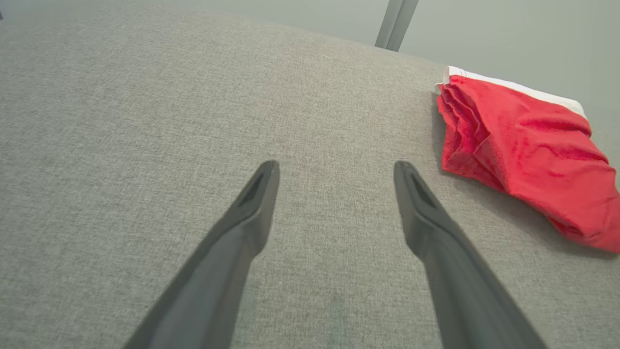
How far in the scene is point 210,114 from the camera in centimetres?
22.4

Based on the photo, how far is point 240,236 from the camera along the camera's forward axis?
77mm

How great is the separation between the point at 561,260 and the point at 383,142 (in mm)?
154

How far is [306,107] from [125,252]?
0.17 meters

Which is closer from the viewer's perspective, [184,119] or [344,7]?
[184,119]

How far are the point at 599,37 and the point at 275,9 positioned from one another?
855mm

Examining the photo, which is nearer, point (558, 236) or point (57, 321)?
point (57, 321)

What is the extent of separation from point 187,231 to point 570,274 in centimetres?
25.3

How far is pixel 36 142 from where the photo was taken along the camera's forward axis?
0.597ft

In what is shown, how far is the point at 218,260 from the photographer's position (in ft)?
0.23

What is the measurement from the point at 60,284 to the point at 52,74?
0.602ft

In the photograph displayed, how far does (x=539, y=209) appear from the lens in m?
0.19

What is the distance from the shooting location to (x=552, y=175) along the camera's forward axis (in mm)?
206

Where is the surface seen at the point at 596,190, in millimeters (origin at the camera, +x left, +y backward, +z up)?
(-220, -200, -13)

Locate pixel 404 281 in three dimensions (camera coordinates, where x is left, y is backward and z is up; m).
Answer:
(-0.055, -0.167, -0.062)

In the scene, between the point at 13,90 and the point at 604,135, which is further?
the point at 604,135

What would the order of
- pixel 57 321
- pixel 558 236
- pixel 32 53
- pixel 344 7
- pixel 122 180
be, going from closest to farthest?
pixel 57 321 → pixel 122 180 → pixel 558 236 → pixel 32 53 → pixel 344 7

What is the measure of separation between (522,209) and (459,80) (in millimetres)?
133

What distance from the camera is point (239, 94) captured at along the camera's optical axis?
24.6 centimetres

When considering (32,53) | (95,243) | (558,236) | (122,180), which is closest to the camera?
(95,243)

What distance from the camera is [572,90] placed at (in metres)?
0.77

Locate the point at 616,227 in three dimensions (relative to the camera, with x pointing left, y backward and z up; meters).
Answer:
(-0.221, -0.187, -0.039)

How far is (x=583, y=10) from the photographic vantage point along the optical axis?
61.7 cm
